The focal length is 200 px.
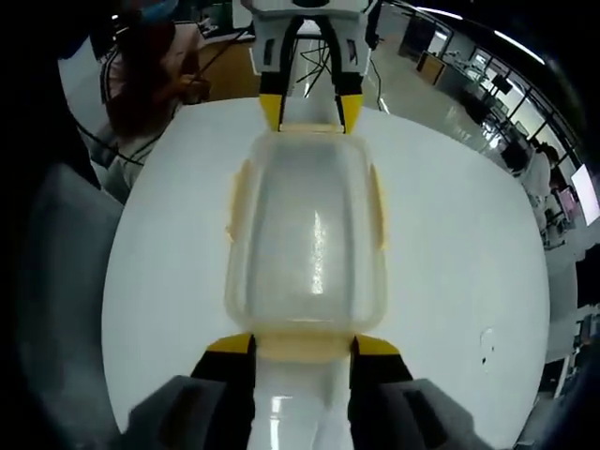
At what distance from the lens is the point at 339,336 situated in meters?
0.109

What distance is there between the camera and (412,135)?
32.4 cm

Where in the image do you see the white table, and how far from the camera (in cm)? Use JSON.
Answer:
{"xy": [469, 263], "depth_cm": 22.8}

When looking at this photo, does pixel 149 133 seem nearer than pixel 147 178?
No

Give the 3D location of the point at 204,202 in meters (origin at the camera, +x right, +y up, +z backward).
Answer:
(-0.124, 0.048, -0.230)

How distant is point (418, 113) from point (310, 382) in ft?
8.051

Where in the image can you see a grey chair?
[56,282]

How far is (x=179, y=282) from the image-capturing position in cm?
19.2

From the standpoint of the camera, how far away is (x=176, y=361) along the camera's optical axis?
15.8cm

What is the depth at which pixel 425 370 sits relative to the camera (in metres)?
0.171

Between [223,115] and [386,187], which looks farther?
[223,115]

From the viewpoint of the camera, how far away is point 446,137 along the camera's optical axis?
1.151 ft

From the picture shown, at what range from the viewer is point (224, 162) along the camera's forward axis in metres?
0.256

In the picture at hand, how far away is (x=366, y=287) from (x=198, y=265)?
0.188 m

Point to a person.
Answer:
[151, 66]

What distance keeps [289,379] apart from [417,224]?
252 millimetres

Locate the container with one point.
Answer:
(305, 235)

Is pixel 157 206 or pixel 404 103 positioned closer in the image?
pixel 157 206

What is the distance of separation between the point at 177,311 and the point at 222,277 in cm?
6.9

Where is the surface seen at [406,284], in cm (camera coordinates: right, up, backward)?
(12.7, -5.4, -21.1)

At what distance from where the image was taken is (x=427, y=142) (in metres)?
0.324
